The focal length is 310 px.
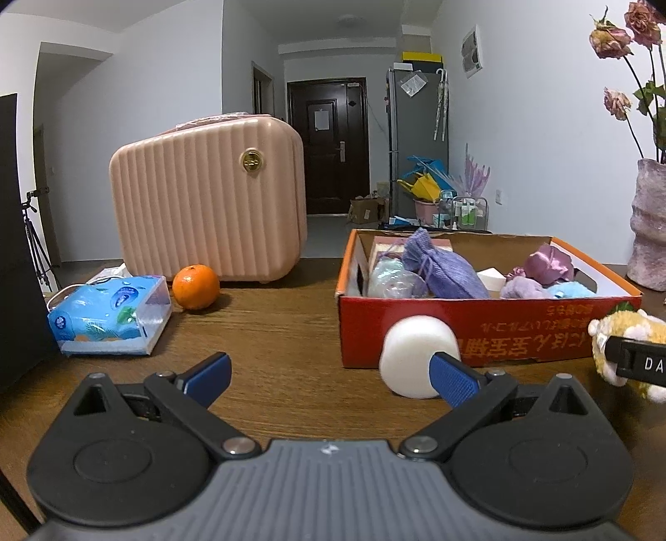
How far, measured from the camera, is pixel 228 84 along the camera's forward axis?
7.577 feet

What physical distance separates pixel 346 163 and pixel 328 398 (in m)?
4.61

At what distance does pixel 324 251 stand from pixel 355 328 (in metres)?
2.88

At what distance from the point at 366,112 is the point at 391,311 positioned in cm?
463.5

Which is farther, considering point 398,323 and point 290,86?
point 290,86

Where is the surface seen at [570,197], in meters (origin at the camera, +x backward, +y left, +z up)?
(-0.910, -0.924, 0.312)

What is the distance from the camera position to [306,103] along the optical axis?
4.15 meters

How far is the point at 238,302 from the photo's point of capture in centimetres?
40.1

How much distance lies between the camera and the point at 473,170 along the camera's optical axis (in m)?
2.02

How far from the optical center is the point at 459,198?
180.3 centimetres

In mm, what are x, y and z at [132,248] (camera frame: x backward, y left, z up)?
(-428, 320, 49)

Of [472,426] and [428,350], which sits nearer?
[472,426]

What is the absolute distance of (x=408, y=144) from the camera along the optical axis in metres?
2.67

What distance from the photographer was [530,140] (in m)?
1.16

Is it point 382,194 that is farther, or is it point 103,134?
point 382,194

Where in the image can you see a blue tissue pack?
(110, 318)

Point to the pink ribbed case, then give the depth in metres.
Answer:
(208, 200), 0.392 metres

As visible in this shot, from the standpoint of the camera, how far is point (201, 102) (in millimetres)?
2235

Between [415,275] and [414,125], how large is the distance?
2773mm
